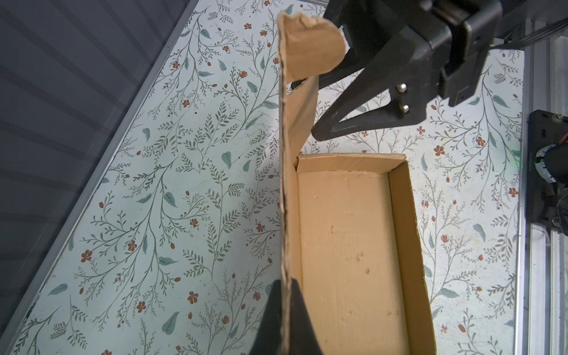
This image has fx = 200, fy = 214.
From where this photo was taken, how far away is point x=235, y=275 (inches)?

12.5 in

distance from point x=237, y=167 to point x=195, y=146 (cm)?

9.2 cm

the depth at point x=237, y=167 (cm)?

36.2 cm

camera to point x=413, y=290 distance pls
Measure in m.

0.283 m

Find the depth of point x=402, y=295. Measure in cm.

30.2 cm

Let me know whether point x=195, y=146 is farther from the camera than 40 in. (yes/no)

No

